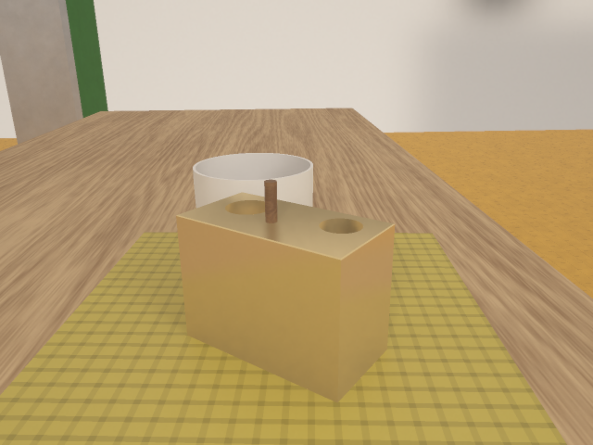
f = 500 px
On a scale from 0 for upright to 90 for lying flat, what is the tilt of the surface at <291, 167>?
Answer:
0°
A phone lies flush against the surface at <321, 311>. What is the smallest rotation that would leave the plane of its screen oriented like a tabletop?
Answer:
90°
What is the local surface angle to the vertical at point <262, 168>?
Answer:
1°
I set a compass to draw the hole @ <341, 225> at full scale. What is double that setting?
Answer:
23 mm
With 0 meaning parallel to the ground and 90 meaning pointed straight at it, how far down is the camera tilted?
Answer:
20°
